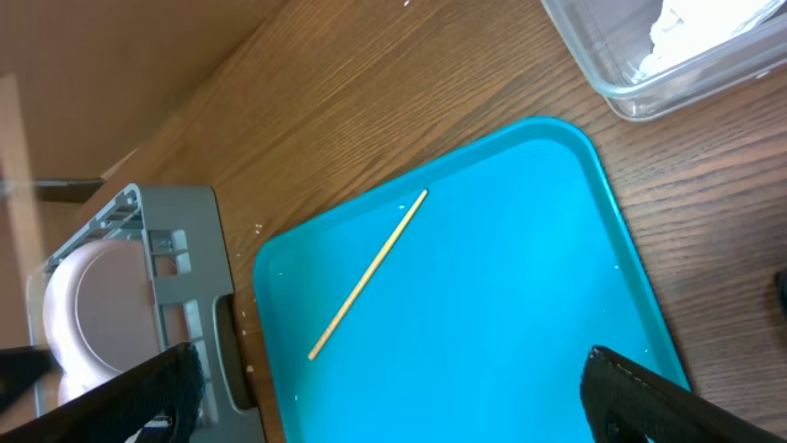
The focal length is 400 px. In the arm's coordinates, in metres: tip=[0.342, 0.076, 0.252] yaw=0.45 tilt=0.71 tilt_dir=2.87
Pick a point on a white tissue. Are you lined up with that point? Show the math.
White tissue: at (697, 23)
Going straight down, the gripper lands at: (571, 269)
Offset right in the image ≈ 0.078 m
Offset up in the image ≈ 0.158 m
Image right, in the arm's axes = (cos(yaw), sin(yaw)) = (cos(0.45), sin(0.45)) = (0.900, 0.435)
Image up, in the arm's axes = (-sin(yaw), cos(yaw)) = (-0.435, 0.900)
Move = offset right × image right + offset up × image up = 0.078 × (0.900, 0.435) + 0.158 × (-0.435, 0.900) = (0.001, 0.176) m
New position = tip + move = (0.342, 0.076) + (0.001, 0.176) = (0.343, 0.252) m
Length of the move = √(0.001² + 0.176²) = 0.176 m
Lined up (within 0.02 m)? 0.176 ≥ 0.02, so no
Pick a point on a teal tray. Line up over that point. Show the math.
Teal tray: at (507, 287)
Going straight down, the gripper lands at: (571, 269)
Offset right in the image ≈ -0.051 m
Offset up in the image ≈ -0.019 m
Image right, in the arm's axes = (cos(yaw), sin(yaw)) = (cos(0.45), sin(0.45)) = (0.900, 0.435)
Image up, in the arm's axes = (-sin(yaw), cos(yaw)) = (-0.435, 0.900)
Move = offset right × image right + offset up × image up = -0.051 × (0.900, 0.435) + (-0.019) × (-0.435, 0.900) = (-0.038, -0.039) m
New position = tip + move = (0.342, 0.076) + (-0.038, -0.039) = (0.304, 0.037) m
Length of the move = √((-0.038)² + (-0.039)²) = 0.054 m
Lined up before moving (within 0.02 m)? 0.054 ≥ 0.02, so no
